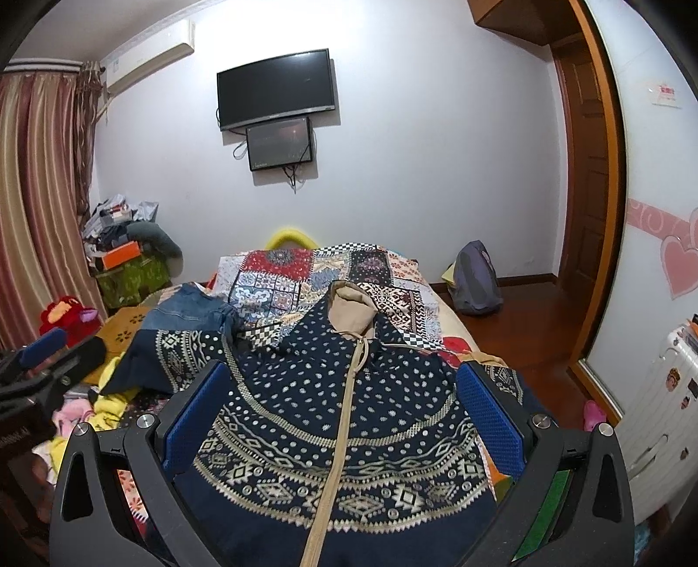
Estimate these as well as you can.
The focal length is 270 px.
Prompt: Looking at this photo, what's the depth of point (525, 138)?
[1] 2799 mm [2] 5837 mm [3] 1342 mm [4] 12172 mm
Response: [3]

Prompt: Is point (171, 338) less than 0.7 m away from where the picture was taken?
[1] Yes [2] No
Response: [1]

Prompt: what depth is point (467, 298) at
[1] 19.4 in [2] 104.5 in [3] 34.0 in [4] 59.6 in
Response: [4]

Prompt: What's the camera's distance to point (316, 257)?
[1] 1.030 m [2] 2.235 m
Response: [1]

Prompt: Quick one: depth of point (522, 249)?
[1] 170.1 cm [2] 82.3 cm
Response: [1]

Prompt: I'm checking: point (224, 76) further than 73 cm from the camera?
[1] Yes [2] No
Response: [1]

